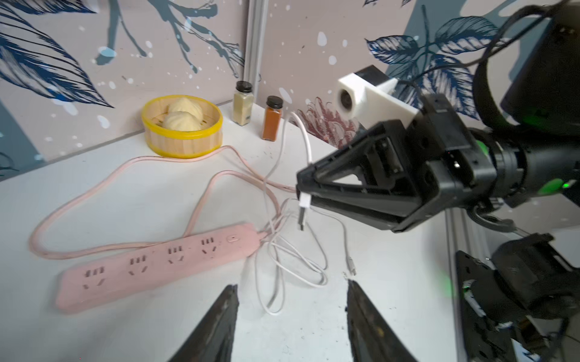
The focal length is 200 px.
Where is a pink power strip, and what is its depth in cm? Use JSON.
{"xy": [95, 283], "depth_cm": 23.5}
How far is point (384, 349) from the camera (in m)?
0.061
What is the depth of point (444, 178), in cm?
11.6
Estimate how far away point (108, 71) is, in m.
0.424
